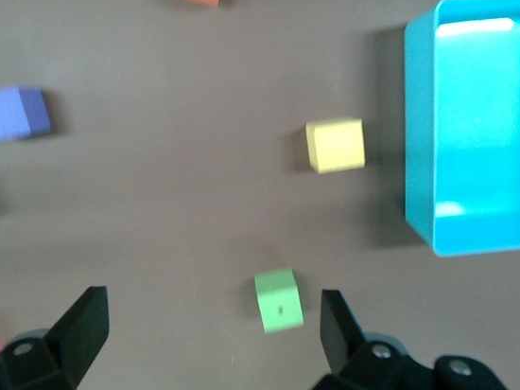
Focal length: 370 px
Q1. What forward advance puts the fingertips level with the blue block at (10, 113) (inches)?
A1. Around 12.9 in.

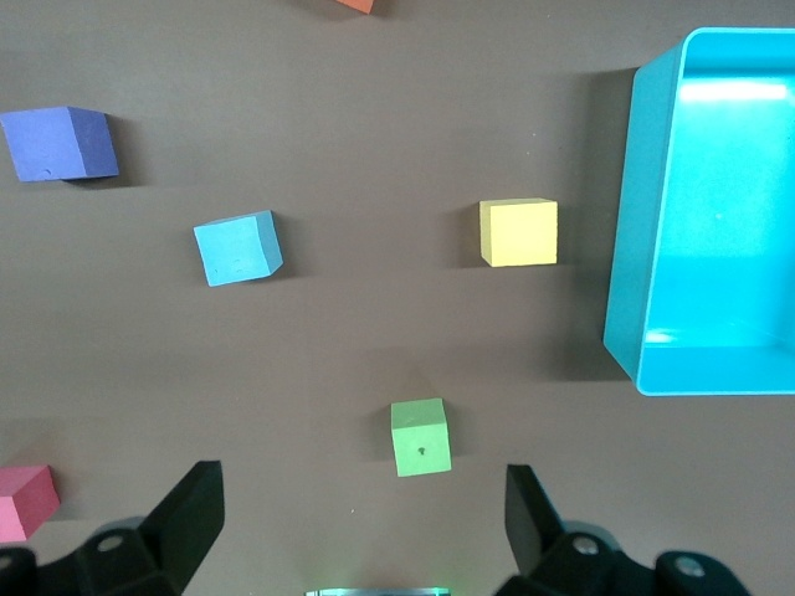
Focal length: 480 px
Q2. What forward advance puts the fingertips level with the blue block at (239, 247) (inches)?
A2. Around 12.1 in.

